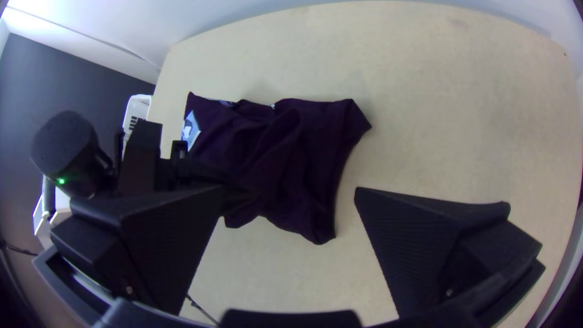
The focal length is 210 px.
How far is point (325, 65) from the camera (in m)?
0.323
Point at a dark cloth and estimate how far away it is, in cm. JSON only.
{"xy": [304, 135], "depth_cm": 28.3}
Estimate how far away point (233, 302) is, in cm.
33.2
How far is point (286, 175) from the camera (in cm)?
28.1
